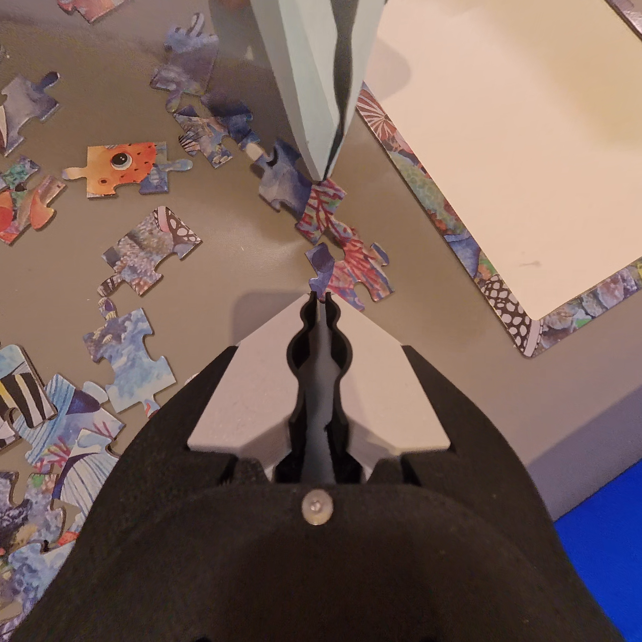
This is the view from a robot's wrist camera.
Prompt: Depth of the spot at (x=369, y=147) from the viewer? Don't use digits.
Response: Seventeen centimetres.

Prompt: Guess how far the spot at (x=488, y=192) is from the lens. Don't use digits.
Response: Seventeen centimetres.

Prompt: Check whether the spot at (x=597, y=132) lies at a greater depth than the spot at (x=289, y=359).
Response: Yes.

